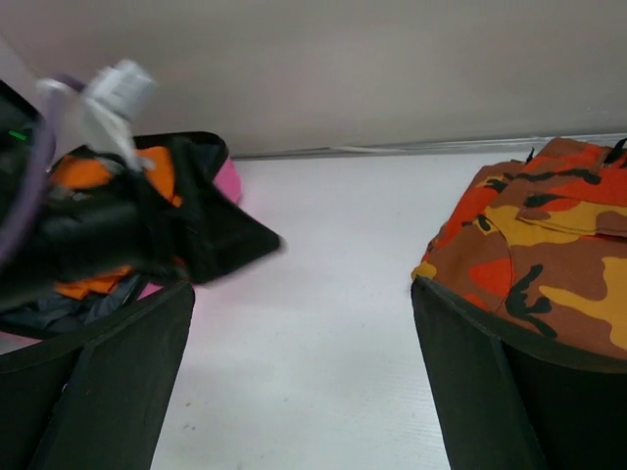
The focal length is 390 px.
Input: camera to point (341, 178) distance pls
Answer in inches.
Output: The camera is separated from point (341, 178) by 27.7 in.
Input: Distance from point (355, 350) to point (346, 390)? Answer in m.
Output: The vector from point (346, 390) to point (355, 350) has a length of 0.050 m.
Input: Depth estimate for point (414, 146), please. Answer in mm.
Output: Relative to the camera, point (414, 146) sits at a depth of 716 mm.
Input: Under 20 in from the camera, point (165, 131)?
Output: No.
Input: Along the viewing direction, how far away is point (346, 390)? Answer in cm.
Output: From the viewpoint of this photo, point (346, 390) is 44.2 cm away.
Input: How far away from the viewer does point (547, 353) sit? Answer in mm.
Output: From the lens, point (547, 353) is about 75 mm away.
